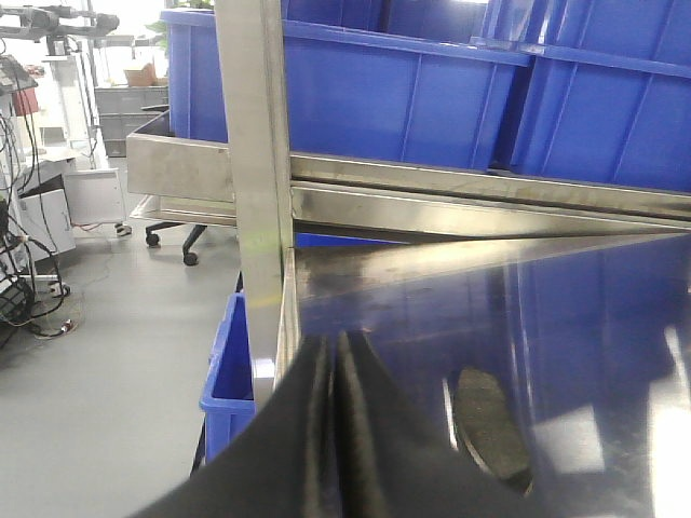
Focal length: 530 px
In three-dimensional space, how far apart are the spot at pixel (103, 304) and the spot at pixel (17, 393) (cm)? 54
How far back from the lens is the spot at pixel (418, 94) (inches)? 28
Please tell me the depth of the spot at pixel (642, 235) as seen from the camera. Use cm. 64
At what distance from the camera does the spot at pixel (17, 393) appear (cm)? 163
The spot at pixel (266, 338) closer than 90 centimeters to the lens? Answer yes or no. yes
